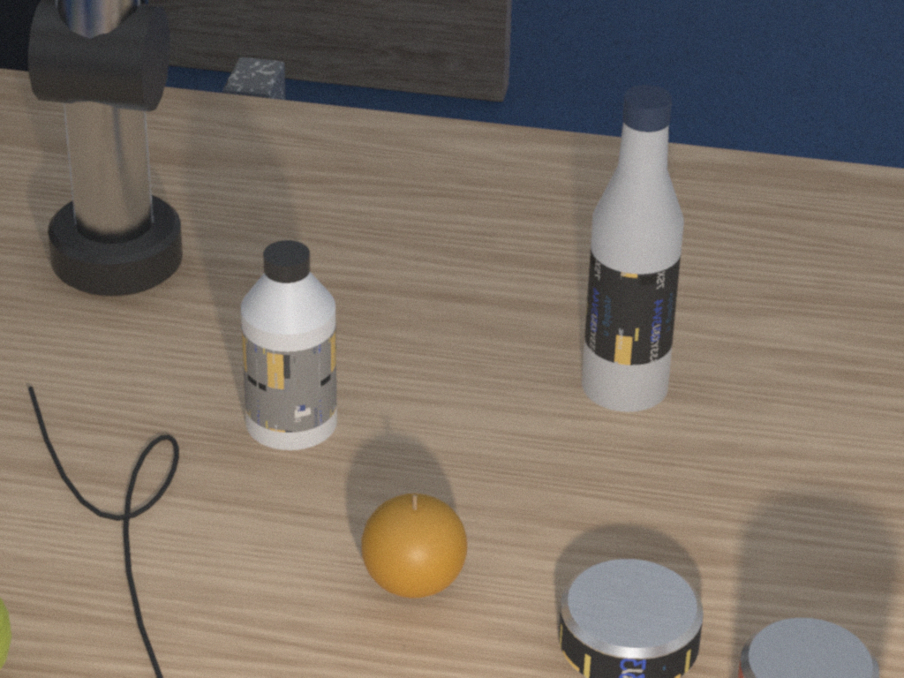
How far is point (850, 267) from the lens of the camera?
1722mm

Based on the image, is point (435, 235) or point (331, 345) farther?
point (435, 235)

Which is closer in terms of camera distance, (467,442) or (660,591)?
(660,591)

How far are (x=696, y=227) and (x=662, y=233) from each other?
10.59 inches

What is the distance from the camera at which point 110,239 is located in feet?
5.461

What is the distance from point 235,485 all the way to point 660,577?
0.295 meters

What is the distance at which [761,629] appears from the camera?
49.37 inches

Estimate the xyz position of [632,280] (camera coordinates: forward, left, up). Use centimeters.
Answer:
(151.3, -11.8, 3.8)

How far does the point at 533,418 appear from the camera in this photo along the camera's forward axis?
1570 millimetres

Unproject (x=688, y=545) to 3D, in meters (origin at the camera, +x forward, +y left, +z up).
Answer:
(1.470, -0.150, -0.131)

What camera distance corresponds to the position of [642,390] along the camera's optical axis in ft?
5.147

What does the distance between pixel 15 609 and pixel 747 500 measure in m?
0.473

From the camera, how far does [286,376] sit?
150.1 cm

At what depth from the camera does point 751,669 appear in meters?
1.227

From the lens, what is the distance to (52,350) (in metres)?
1.621

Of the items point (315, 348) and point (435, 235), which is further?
point (435, 235)

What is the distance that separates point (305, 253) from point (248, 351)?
7.8cm
